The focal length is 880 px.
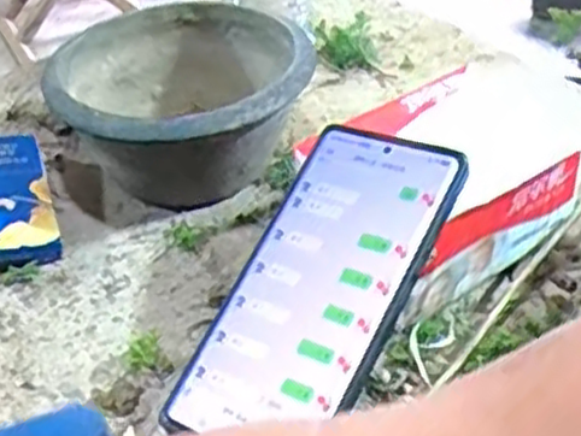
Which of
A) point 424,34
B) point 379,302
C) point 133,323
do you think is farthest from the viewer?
point 424,34

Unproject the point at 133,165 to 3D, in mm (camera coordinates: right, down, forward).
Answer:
(-86, -29, 479)

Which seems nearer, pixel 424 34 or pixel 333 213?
pixel 333 213

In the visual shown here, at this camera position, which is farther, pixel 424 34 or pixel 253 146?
pixel 424 34

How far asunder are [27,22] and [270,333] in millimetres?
1535

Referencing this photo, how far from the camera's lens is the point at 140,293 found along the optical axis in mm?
461

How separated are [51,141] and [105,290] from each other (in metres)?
0.140

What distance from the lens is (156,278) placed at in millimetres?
469

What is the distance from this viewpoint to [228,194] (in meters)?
0.512

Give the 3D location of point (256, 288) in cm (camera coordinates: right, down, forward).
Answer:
(-1.6, 3.2, 40.1)

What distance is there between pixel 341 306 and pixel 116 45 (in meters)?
0.267

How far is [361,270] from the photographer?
0.387m

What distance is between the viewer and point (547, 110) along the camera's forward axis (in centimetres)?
53.8

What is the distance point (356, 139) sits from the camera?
0.422 metres

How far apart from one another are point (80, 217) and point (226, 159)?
97 millimetres

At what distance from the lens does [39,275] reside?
46.9cm

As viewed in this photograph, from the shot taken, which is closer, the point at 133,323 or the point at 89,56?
the point at 133,323

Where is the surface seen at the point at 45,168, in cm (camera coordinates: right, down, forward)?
(-14.7, -3.0, 52.0)

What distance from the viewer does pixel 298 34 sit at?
0.509 metres

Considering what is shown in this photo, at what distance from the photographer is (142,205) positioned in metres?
0.511

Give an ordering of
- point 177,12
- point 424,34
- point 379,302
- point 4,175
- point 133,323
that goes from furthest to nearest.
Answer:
point 424,34 → point 177,12 → point 4,175 → point 133,323 → point 379,302

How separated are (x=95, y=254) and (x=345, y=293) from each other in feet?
0.536

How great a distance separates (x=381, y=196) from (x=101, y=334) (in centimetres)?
15.9
